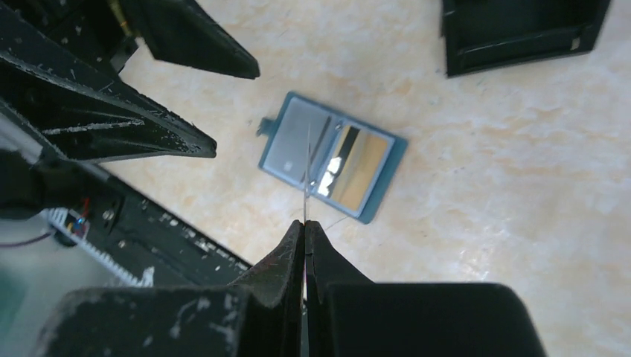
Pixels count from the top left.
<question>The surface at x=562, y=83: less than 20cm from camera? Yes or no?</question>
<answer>no</answer>
